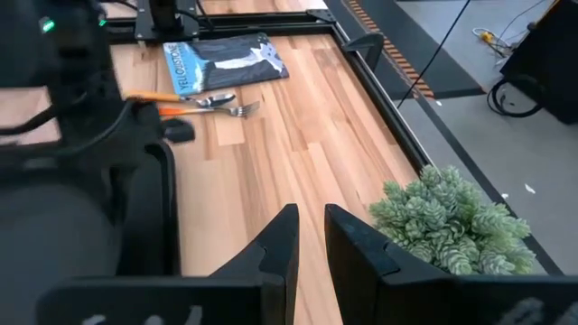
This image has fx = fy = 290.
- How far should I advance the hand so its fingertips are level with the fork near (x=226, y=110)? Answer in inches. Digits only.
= 16.3
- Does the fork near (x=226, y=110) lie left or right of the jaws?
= left
